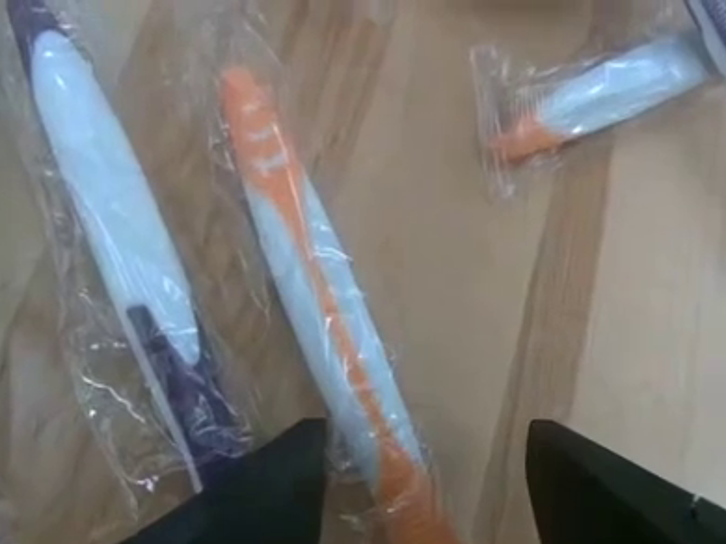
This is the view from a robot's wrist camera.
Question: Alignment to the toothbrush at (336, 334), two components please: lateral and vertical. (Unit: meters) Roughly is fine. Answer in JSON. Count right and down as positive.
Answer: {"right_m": -0.02, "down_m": -0.02}

